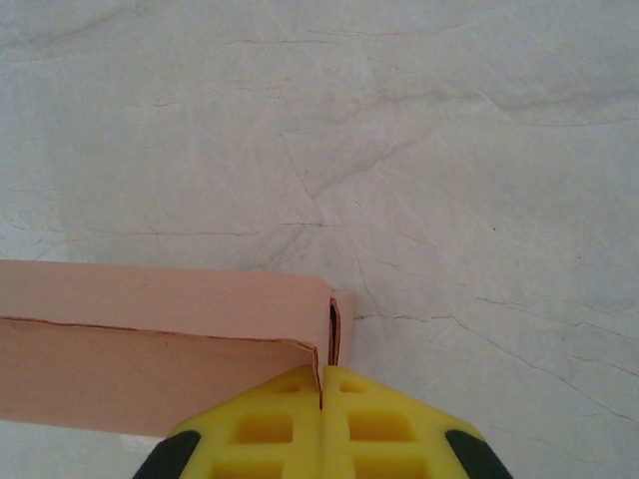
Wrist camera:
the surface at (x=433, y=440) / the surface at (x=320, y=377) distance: 0.028 metres
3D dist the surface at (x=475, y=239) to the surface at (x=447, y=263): 0.019 metres
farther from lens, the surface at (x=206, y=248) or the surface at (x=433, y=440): the surface at (x=206, y=248)
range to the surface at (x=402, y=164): 0.215 metres
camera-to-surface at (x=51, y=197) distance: 0.241 metres
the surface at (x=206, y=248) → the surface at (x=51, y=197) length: 0.108 metres
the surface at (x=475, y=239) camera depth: 0.203 metres
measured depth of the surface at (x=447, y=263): 0.203 metres
